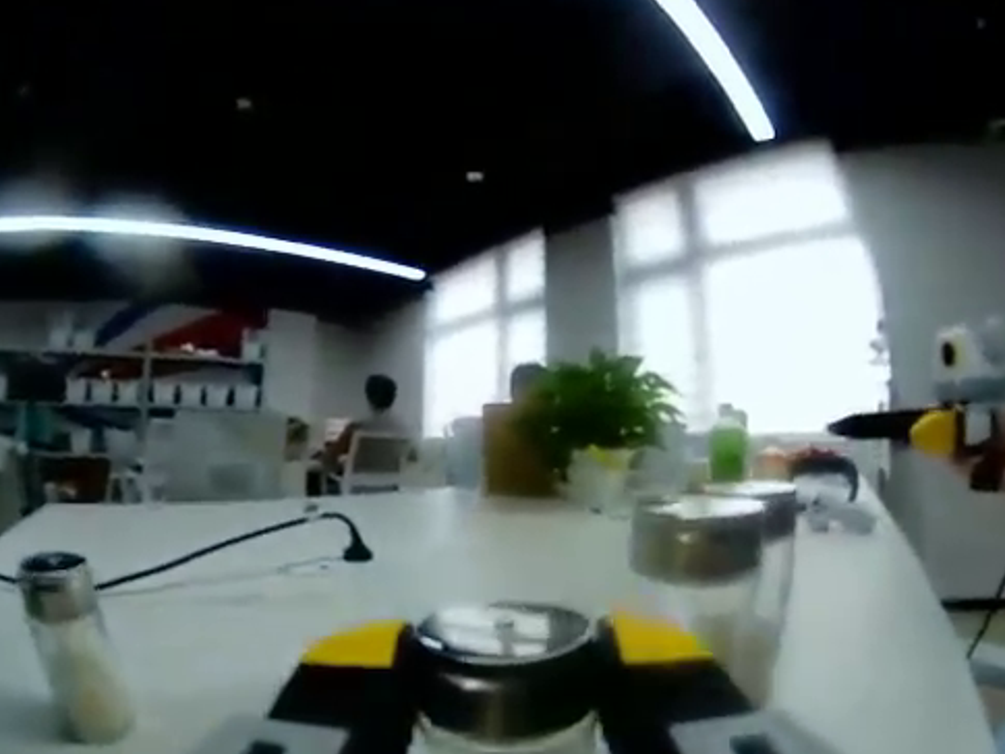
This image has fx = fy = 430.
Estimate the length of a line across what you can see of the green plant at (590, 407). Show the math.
Actual span ≈ 38.3 cm
Edges: (520, 430), (668, 383)
Span in the image = √((668 - 520)² + (430 - 383)²) = 155 px
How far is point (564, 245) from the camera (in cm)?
311.0
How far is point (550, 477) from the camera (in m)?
1.126
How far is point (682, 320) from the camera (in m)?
2.505
